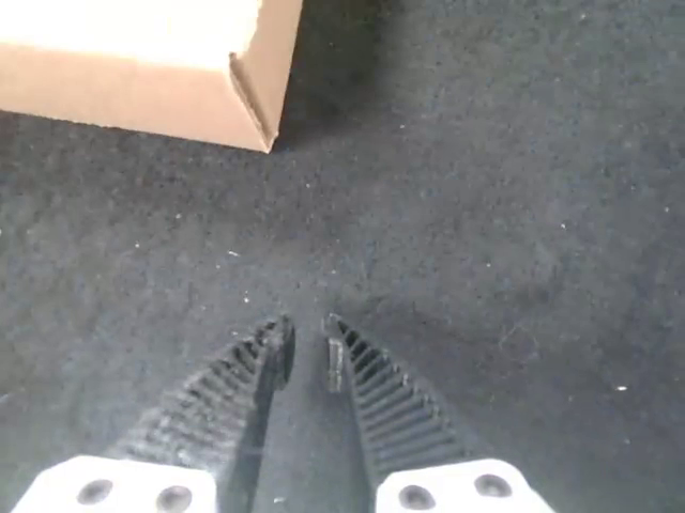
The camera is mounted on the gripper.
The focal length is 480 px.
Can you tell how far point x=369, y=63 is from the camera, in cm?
14.5 centimetres

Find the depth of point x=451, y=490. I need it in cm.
7.6 centimetres

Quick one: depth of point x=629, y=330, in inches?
5.4 inches

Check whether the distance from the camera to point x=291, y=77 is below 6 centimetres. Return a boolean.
false

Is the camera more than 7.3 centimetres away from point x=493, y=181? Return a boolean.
true

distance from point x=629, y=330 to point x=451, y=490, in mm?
89 millimetres

